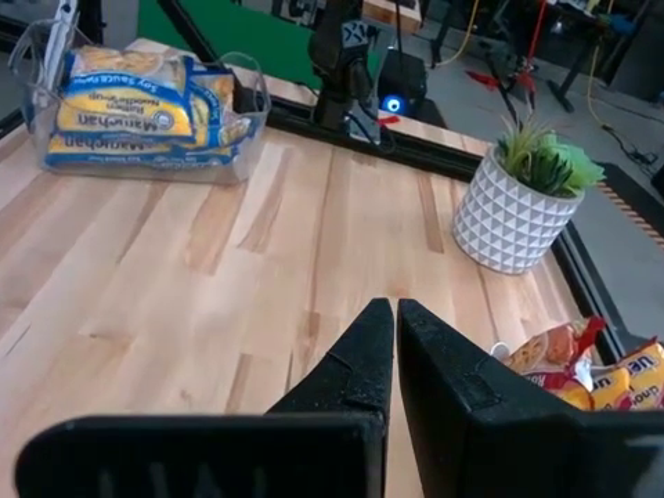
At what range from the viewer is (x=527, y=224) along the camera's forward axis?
524 mm

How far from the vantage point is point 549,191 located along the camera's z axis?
51.0 cm

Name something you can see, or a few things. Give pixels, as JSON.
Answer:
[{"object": "clear tub", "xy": [140, 103]}]

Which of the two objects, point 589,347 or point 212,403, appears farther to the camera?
point 212,403

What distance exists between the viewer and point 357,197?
2.043ft

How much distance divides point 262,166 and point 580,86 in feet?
17.69

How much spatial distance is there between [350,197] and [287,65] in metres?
1.11

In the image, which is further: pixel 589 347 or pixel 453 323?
pixel 453 323

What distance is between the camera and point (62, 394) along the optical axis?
0.34 meters

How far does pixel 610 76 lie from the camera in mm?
4750

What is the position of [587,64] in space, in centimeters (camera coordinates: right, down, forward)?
(272.4, -197.1, 459.5)

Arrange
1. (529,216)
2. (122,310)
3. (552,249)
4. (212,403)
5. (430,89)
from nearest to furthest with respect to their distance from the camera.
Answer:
(212,403) → (122,310) → (529,216) → (552,249) → (430,89)

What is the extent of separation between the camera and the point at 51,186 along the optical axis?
1.600 feet

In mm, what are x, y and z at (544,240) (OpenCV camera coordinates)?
(265, -11, 543)

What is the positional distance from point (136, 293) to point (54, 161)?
197 millimetres

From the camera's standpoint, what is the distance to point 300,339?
42.4 cm

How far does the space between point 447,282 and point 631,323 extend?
1.99 metres

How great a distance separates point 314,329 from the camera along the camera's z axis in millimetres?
437
